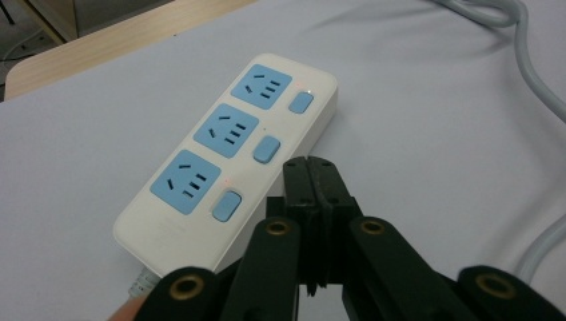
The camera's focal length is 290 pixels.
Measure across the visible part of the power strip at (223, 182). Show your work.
Actual size ≈ 16.4 cm
Endpoints: (152, 269), (316, 70)
Size in pixels = sqrt((316 - 152)^2 + (269 - 70)^2) = 258 px
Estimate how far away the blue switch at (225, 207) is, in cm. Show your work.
Actual size ≈ 1.6 cm
Endpoints: (218, 218), (235, 194)
Size in pixels = sqrt((235 - 218)^2 + (218 - 194)^2) = 29 px
Distance = focal length * actual size / size in pixels = 290 * 1.6 / 29 = 16.0 cm
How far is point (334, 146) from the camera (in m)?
0.210
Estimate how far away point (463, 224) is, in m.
0.173
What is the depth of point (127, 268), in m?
0.185
